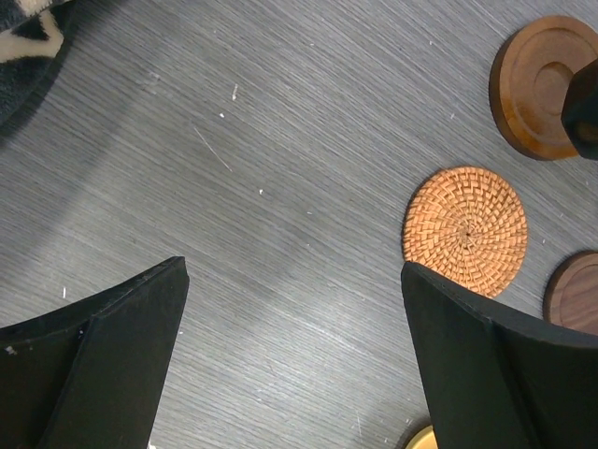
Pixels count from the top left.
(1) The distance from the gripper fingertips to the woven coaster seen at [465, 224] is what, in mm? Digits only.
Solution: 180
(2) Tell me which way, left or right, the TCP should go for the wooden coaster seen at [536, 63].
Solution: right
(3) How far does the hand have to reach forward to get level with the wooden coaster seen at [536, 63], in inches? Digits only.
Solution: 7.5
